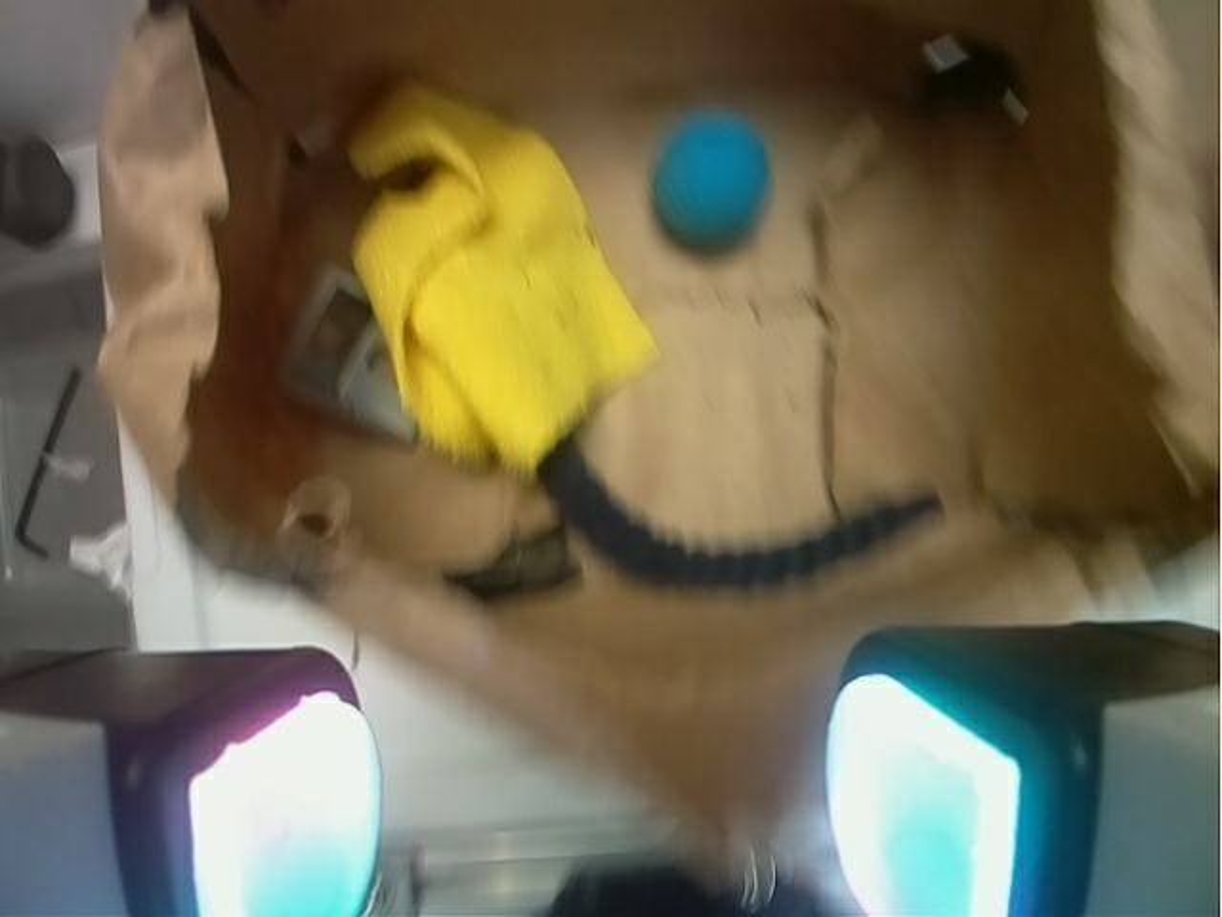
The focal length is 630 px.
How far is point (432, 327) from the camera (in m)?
0.207
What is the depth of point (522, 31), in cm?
20.9
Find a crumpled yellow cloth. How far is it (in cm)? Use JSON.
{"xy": [487, 287], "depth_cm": 21.3}
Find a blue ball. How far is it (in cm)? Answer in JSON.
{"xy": [711, 176], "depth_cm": 22.1}
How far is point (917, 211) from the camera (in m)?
0.234
